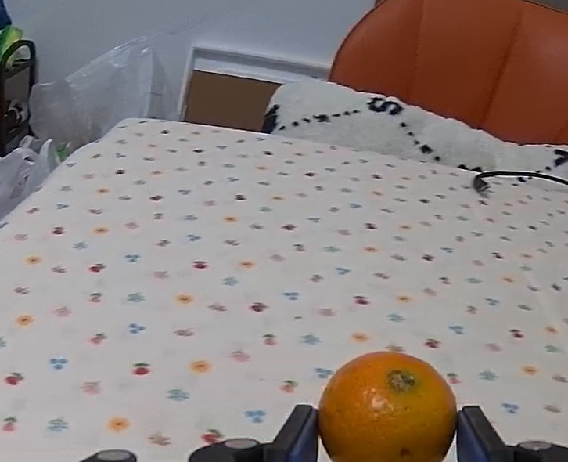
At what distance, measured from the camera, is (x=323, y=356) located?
26.7 centimetres

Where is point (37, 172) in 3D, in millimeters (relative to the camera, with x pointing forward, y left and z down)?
(1329, 606, -148)

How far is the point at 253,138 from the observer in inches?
19.47

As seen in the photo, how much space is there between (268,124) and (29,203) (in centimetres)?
52.2

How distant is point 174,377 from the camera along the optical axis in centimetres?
24.0

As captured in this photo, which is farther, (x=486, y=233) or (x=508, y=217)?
(x=508, y=217)

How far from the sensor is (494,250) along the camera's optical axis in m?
0.384

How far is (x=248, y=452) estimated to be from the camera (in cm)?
10.7

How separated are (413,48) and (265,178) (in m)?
0.542

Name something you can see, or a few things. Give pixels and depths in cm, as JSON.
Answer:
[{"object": "table", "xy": [209, 259], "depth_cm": 32.4}, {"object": "orange padded chair", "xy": [486, 72], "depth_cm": 86.0}, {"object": "fluffy white cushion", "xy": [435, 134], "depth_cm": 79.1}]

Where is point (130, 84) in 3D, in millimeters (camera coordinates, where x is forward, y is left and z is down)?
(1473, 414, -386)

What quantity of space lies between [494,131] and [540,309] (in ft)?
1.988

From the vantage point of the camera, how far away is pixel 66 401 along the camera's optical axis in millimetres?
219

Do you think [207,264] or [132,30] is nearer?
[207,264]

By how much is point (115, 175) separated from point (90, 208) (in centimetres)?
4.9

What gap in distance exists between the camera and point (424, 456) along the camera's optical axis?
133 mm

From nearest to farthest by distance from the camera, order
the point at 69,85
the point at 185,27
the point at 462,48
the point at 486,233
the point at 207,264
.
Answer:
the point at 207,264 < the point at 486,233 < the point at 462,48 < the point at 69,85 < the point at 185,27

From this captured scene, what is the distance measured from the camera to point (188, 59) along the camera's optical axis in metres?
1.662
